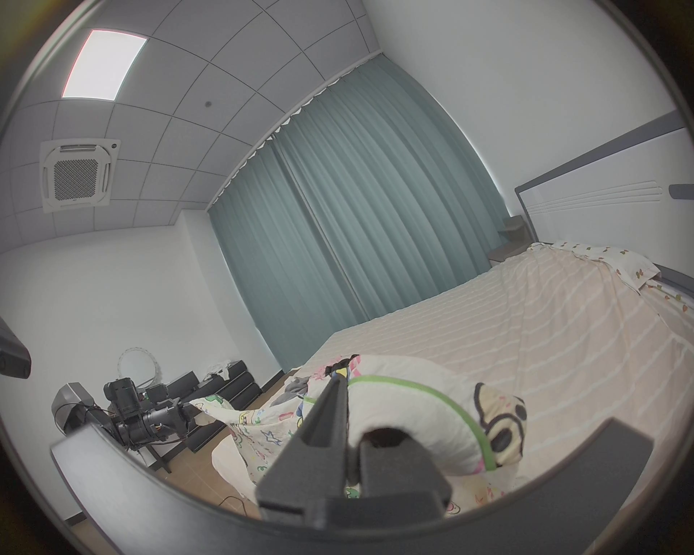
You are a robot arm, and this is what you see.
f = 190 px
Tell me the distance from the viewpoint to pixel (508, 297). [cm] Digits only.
71.0
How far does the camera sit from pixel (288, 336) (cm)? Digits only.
242.0
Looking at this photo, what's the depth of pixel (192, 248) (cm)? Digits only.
216.7
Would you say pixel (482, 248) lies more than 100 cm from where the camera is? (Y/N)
Y.
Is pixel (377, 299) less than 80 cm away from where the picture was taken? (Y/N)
N.
